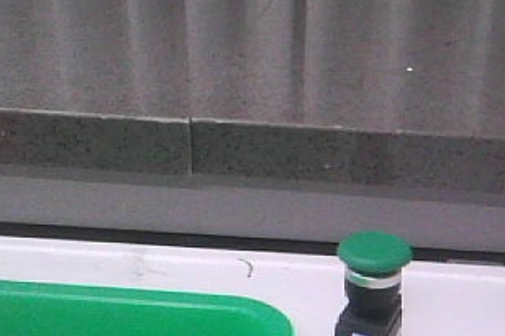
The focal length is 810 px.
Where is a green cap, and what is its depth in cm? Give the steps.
Location: (368, 253)
Endpoints: (338, 253), (412, 253)
Apparent size = 412 - 338 = 74 px
Actual size ≈ 3.7 cm
Depth = focal length × actual size / apparent size = 810 × 3.7 / 74 = 40.5 cm
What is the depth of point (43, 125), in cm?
53.6
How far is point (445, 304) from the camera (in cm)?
50.9
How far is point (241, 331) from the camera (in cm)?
43.4
